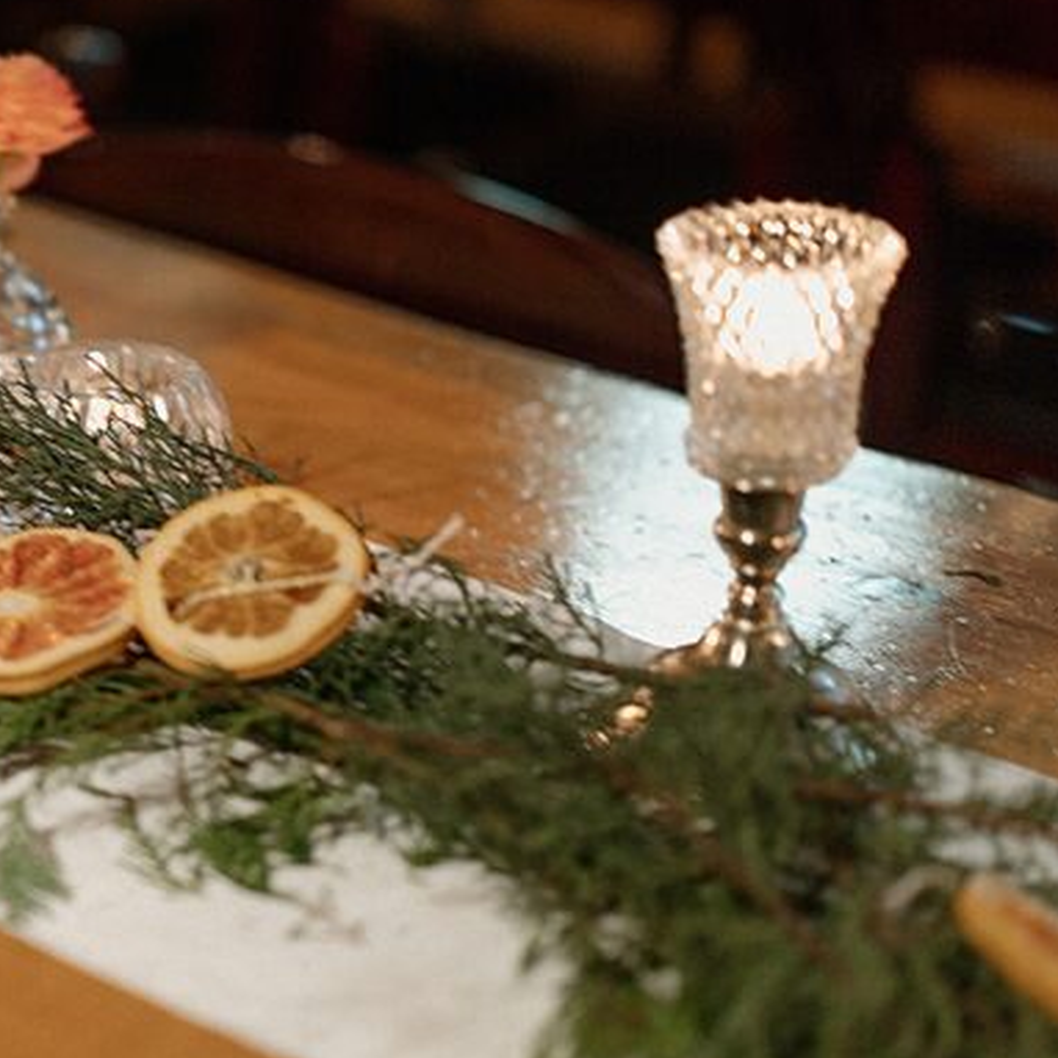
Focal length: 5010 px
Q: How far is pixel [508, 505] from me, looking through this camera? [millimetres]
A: 1565 millimetres
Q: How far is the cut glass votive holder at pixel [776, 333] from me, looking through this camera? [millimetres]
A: 1334 millimetres
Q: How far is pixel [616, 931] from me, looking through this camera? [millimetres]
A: 1275 millimetres
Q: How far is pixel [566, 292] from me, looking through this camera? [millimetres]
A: 1769 millimetres
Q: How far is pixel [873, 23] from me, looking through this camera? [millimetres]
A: 2113 millimetres
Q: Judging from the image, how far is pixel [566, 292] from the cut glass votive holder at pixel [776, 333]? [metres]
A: 0.435 metres
